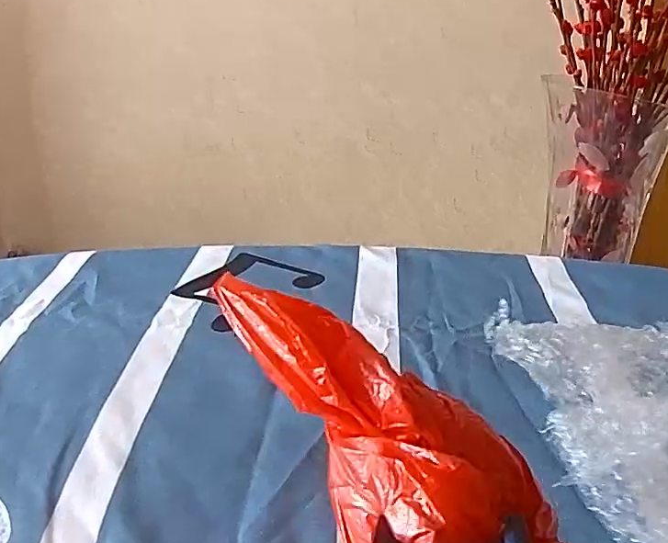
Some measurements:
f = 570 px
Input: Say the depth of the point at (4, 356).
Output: 32.7 cm
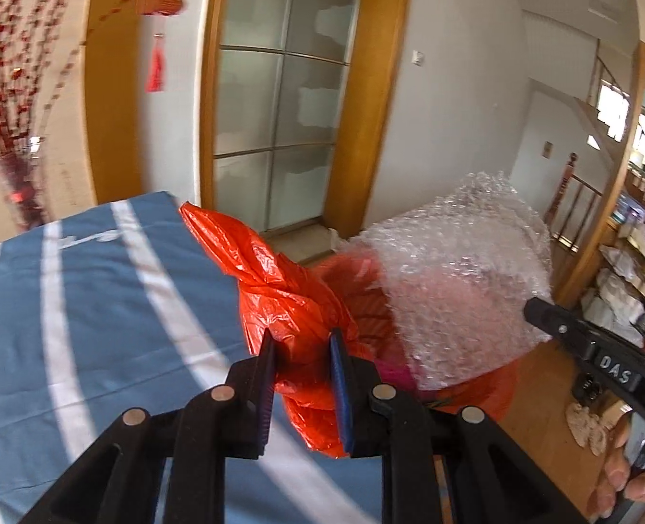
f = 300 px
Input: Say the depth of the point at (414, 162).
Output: 186.7 cm
